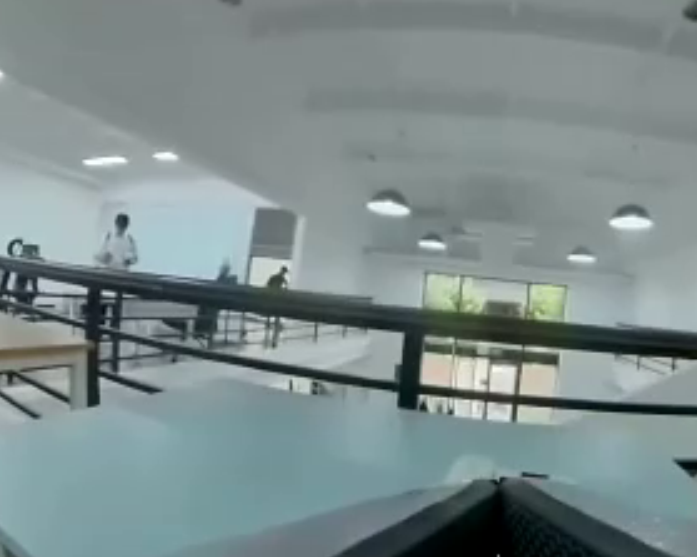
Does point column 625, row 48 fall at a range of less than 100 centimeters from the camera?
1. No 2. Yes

1

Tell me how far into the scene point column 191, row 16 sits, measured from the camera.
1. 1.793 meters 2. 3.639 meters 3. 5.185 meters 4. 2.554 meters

2

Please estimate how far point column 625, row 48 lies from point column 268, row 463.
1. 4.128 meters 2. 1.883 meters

1

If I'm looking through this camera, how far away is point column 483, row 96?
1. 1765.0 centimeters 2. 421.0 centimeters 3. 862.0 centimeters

2

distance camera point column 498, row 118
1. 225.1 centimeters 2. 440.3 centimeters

2

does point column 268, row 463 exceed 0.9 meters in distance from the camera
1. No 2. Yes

1

